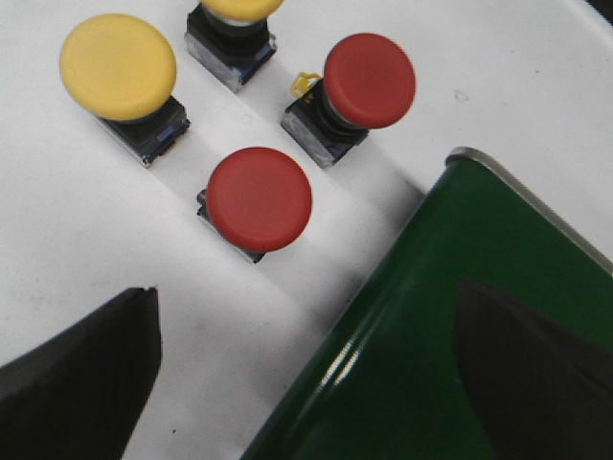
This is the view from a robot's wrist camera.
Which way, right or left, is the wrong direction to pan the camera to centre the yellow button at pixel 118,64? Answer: right
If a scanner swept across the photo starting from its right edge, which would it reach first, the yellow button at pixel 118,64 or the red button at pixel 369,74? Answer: the red button
